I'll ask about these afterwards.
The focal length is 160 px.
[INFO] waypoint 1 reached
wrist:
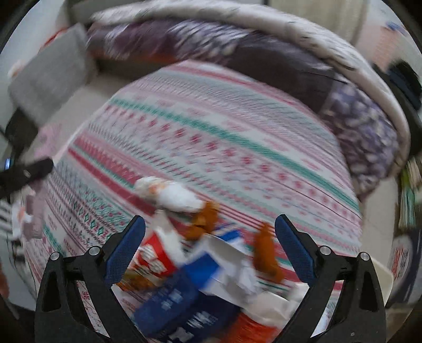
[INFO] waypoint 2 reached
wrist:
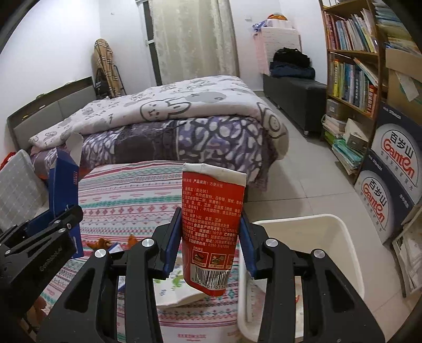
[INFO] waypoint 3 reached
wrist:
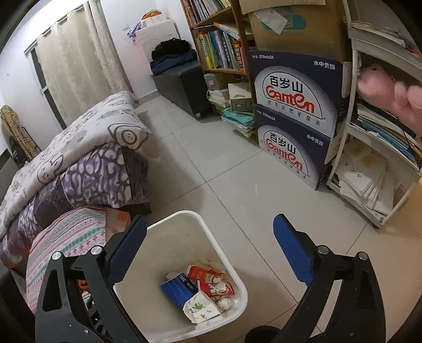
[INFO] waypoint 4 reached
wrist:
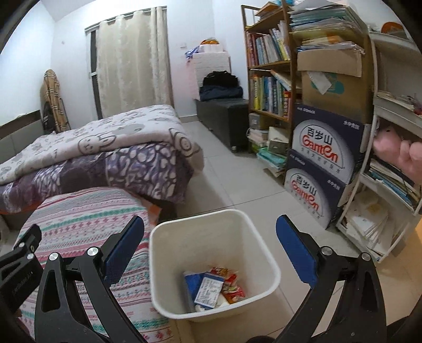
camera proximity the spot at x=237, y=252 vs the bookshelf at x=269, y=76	The spot at x=237, y=252
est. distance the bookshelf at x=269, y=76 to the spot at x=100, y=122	1492 millimeters
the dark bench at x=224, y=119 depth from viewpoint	1236 millimeters
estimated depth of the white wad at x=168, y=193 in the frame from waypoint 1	184 millimeters
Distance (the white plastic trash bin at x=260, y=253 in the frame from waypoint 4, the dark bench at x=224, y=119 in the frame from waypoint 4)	1112 millimeters
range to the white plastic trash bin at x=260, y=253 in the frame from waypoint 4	291 millimeters
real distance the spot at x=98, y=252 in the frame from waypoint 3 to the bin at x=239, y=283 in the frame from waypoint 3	200 millimeters
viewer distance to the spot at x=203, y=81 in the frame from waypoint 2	1253 millimeters
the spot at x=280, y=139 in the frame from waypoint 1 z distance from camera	251 millimeters
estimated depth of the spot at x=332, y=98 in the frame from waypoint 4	437 millimeters
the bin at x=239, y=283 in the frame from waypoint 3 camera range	190 millimeters
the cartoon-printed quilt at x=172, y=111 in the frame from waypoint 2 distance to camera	532 millimeters
